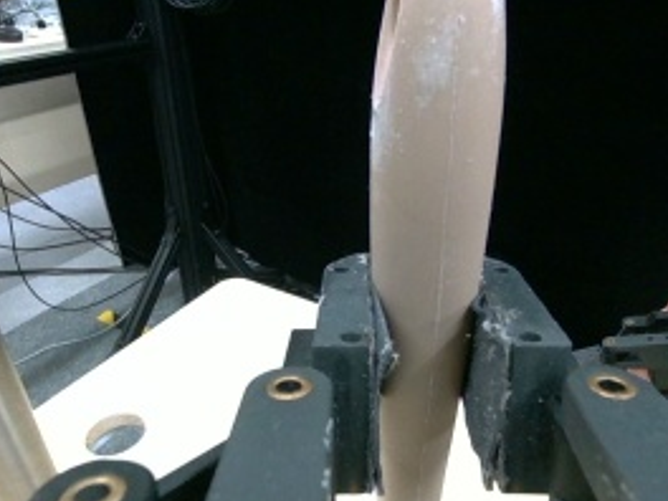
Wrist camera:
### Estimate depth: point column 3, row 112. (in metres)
1.494 metres

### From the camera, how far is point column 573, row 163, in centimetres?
102.0 centimetres

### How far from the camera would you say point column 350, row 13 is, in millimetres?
1134 millimetres

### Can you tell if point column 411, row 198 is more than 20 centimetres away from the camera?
no

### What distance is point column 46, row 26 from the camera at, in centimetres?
165.5 centimetres

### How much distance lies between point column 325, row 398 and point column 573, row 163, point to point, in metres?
1.072 metres

